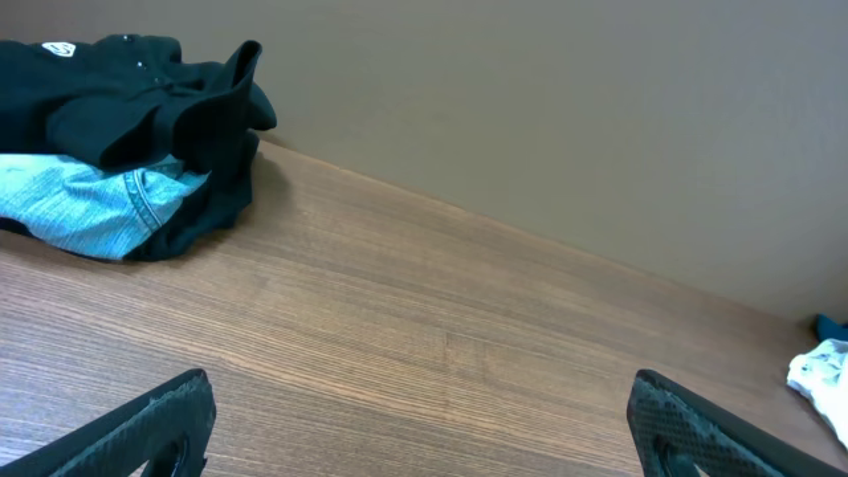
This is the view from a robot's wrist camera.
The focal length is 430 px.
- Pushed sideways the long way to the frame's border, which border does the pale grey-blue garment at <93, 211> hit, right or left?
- Right
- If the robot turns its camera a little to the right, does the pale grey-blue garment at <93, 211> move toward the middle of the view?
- No
